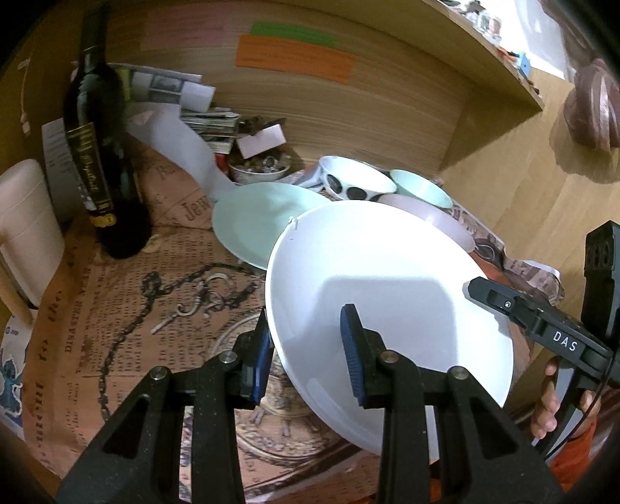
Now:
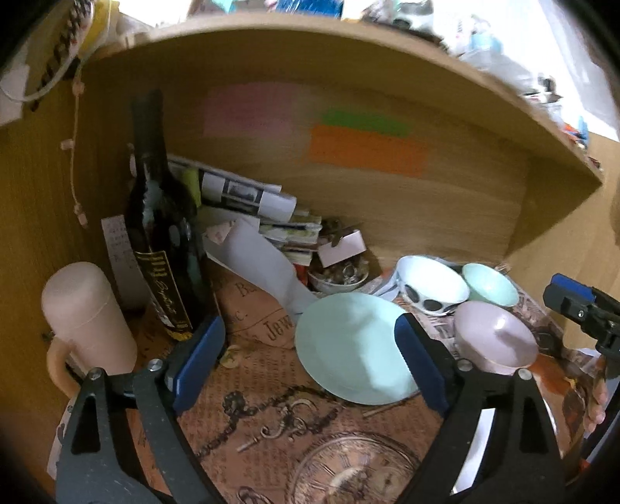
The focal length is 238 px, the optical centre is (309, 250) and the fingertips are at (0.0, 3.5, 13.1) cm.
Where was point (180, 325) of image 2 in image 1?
[101, 205]
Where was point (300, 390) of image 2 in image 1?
[217, 266]
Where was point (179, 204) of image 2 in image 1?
[109, 85]
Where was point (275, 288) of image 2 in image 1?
[194, 170]
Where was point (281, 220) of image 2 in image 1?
[202, 108]
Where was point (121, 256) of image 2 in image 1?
[56, 160]
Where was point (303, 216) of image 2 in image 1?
[225, 111]
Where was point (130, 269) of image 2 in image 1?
[63, 174]
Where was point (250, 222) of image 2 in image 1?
[172, 108]
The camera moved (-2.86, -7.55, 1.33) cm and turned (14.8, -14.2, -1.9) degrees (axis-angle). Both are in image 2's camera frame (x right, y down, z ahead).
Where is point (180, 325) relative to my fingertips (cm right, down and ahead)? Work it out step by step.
In image 1: (101, 205)
Lens distortion: too large to triangulate
Depth by eye: about 20.4 cm
Right of the camera: about -13.0 cm
Down from the camera: about 7.5 cm
From the fingertips = (right, down, depth) - fingertips = (-13.0, 7.5, 20.4) - (0.0, 3.5, 13.1) = (-13.0, 4.0, 7.3) cm
Between the fingers? no
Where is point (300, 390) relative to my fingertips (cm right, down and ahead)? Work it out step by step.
In image 1: (217, 266)
Lens distortion: too large to triangulate
Depth by eye: about 22.6 cm
Right of the camera: about -1.0 cm
Down from the camera: about 15.3 cm
From the fingertips = (right, down, depth) - fingertips = (-1.0, 15.3, 22.6) - (0.0, 3.5, 13.1) = (-1.0, 11.8, 9.5) cm
Between the fingers? no
